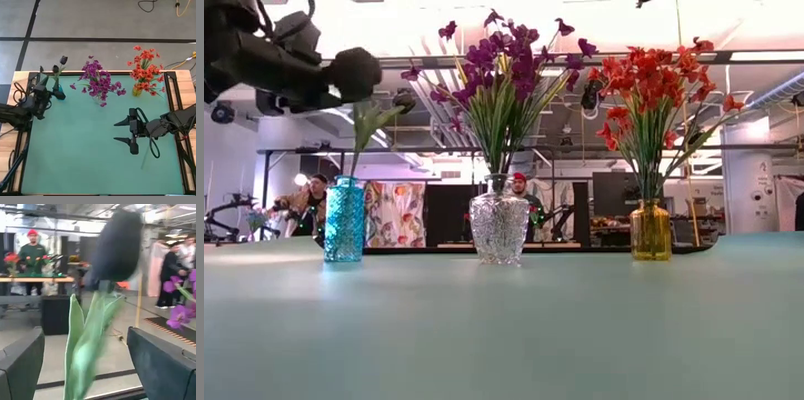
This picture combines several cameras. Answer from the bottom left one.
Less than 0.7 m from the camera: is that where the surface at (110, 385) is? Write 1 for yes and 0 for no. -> 0
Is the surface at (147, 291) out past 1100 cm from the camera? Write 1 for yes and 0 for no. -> 0
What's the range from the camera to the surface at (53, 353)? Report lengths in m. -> About 2.155 m.
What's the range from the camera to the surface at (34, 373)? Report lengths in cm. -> About 8.2 cm.
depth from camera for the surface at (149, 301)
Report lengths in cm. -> About 509.0 cm.
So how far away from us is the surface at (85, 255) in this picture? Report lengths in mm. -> About 3097 mm.
